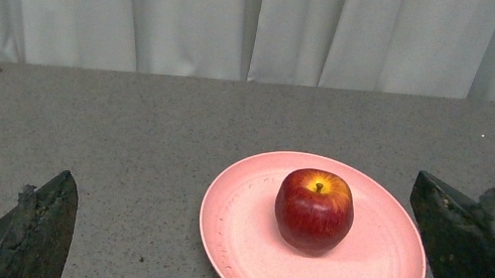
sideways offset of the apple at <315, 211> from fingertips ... Right by 0.095 metres
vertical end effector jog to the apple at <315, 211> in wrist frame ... Down by 0.201 metres
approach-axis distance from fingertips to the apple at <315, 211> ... 0.198 metres
